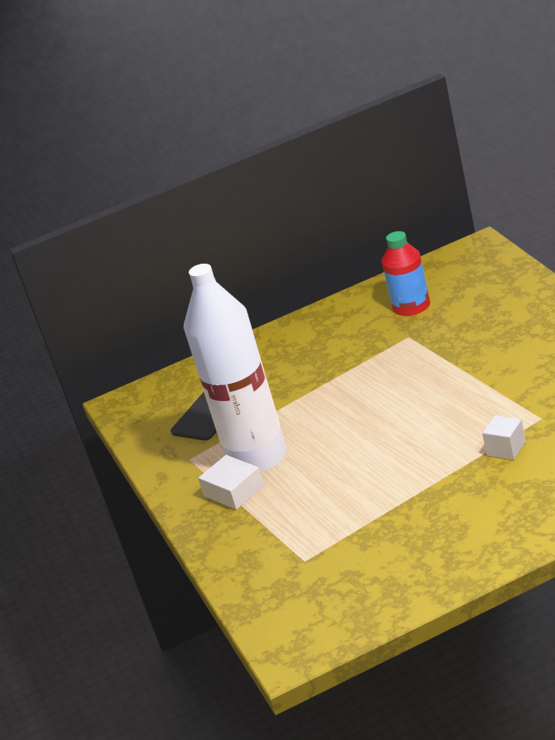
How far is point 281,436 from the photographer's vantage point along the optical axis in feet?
7.345

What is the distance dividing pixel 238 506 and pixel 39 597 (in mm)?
1045

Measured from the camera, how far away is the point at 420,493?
2.106 meters

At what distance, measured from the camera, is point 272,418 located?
2208 millimetres

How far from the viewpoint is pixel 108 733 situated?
2.745 m

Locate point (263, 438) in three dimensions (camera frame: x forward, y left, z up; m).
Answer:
(2.204, 0.020, -0.094)

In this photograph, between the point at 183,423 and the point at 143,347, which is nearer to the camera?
the point at 183,423

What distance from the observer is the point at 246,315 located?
6.998ft

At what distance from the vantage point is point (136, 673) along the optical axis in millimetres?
2853

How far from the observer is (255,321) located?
8.707 ft

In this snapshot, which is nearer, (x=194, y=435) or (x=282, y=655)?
(x=282, y=655)

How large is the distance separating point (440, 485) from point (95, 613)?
3.639 feet

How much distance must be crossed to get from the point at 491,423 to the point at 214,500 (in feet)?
1.290

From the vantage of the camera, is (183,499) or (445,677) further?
(445,677)

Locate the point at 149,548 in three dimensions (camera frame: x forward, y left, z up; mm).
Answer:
(2771, 223, -310)

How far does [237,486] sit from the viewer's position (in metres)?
2.160

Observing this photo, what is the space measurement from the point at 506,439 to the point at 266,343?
533 millimetres
